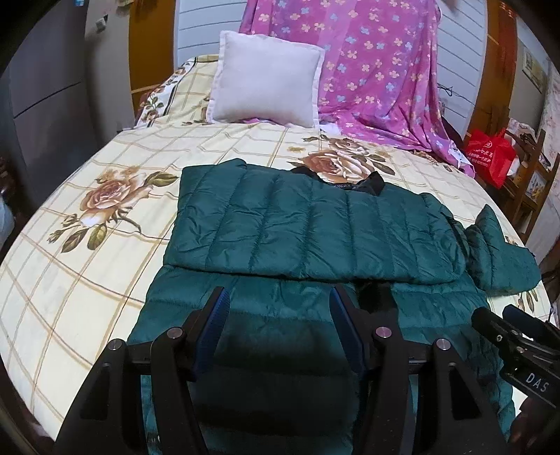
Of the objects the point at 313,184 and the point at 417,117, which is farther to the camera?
the point at 417,117

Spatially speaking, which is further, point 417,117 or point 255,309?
point 417,117

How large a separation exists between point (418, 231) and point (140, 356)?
1.065 ft

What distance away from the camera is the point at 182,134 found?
1.854ft

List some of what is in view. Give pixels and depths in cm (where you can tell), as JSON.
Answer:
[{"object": "pink flowered cloth", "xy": [378, 70], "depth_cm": 67.9}, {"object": "dark teal quilted puffer jacket", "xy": [308, 228], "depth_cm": 23.3}, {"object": "white pillow", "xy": [266, 81], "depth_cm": 61.1}, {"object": "cream floral sheet", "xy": [88, 245]}]

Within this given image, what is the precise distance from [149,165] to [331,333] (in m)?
0.494

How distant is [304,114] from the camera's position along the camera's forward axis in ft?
2.319

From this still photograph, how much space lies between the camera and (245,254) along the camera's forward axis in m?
0.210

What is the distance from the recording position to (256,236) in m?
0.223

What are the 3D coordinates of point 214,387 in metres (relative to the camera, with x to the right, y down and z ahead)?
(-0.051, 0.118, 0.130)

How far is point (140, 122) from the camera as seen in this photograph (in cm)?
67.2

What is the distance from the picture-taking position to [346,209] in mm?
260

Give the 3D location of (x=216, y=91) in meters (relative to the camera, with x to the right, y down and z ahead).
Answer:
(-0.230, -0.511, 0.623)

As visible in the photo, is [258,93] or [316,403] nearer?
[316,403]

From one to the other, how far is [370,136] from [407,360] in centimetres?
92.4

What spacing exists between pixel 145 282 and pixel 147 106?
2.795 feet

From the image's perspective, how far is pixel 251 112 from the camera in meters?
0.673

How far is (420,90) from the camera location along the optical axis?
2.117ft
